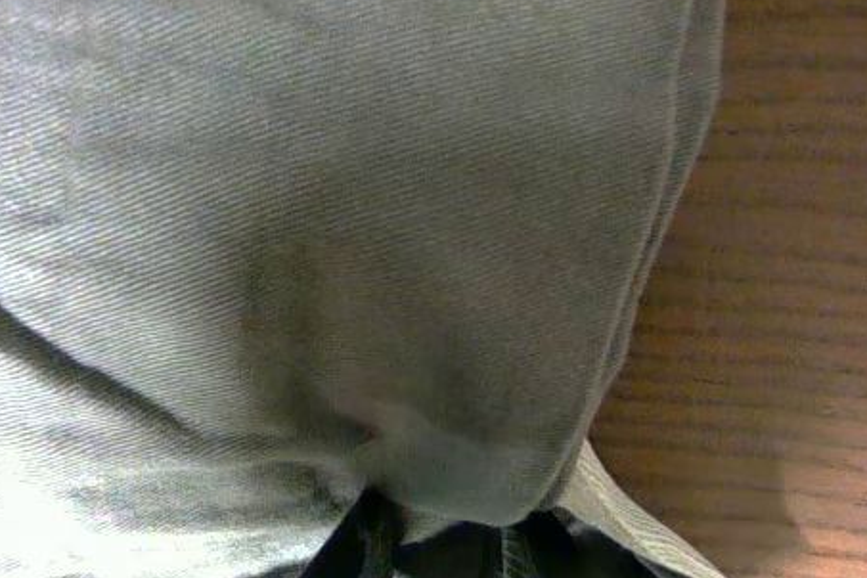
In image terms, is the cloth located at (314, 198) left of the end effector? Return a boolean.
true
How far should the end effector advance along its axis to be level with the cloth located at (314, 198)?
0.6 centimeters ahead.
